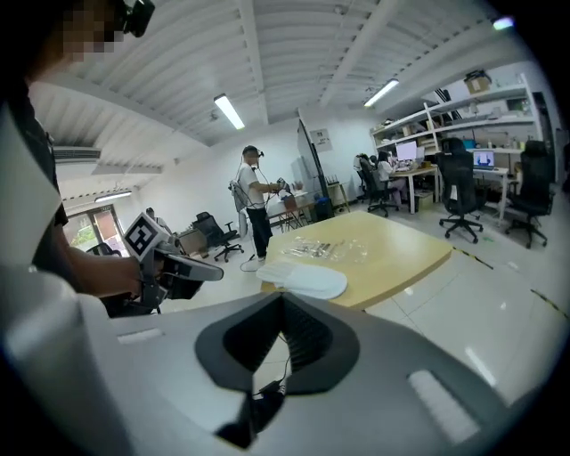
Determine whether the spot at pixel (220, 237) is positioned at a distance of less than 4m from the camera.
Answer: Yes.
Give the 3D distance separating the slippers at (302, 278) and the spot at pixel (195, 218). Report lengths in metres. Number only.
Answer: 4.21
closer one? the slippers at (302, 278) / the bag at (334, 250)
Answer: slippers
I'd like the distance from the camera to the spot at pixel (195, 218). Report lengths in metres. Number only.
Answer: 3.60
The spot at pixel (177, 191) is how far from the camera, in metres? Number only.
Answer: 3.39
